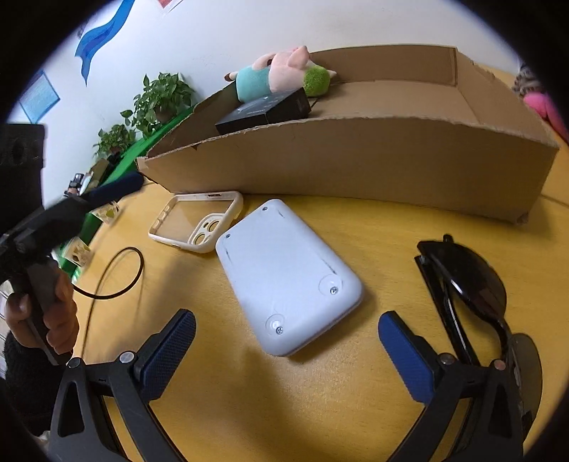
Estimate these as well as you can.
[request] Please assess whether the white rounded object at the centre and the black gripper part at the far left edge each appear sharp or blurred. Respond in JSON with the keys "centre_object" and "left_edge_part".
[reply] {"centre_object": "sharp", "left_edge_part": "blurred"}
[request] What's the z-distance of pixel 222,382 from the camera (inches)?
[reply] 4.8in, roughly.
[request] What's the depth to the point located at 281,73 (inches)?
[reply] I'd estimate 11.2in.
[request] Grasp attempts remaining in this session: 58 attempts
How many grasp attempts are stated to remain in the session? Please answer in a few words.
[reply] 58 attempts
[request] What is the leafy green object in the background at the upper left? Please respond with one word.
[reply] Plant
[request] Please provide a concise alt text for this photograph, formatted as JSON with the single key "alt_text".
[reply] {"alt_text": "A gripper with blue-tipped fingers over a yellowish tabletop holding a white rounded object, a phone case, dark glasses and a cardboard box."}
